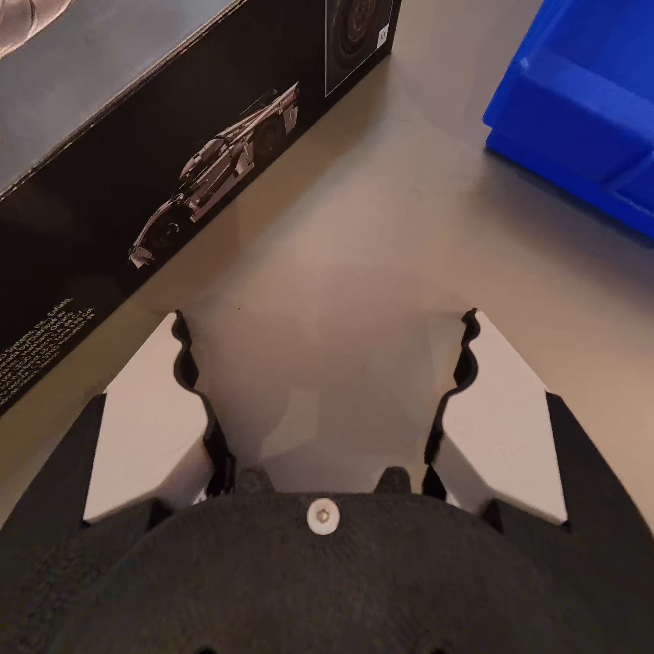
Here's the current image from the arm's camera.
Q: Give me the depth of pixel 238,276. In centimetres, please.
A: Depth: 14.7 centimetres.
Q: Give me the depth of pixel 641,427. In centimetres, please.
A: Depth: 13.3 centimetres.
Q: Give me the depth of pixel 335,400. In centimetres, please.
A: Depth: 13.7 centimetres.
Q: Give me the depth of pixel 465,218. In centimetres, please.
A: Depth: 15.2 centimetres.
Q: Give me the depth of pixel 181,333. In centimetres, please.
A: Depth: 11.1 centimetres.
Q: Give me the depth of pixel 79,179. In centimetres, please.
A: Depth: 9.0 centimetres.
